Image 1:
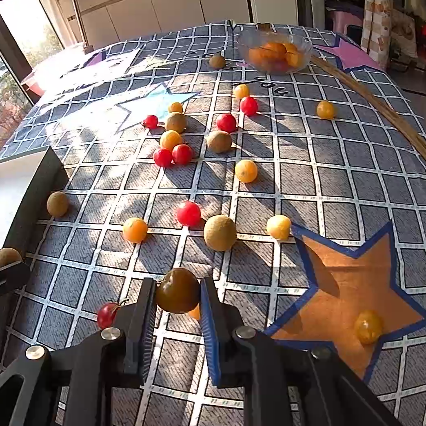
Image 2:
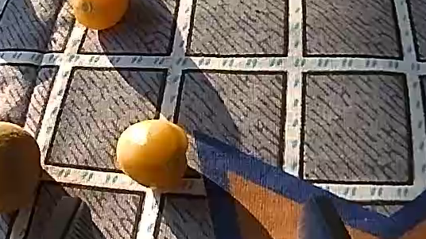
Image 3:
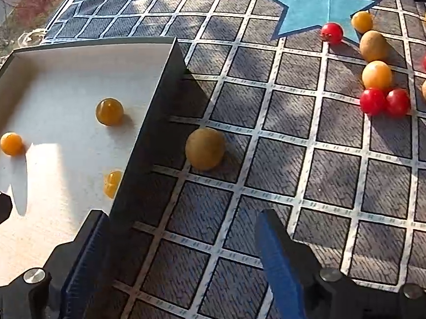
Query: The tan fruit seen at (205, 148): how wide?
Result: About 0.026 m across.
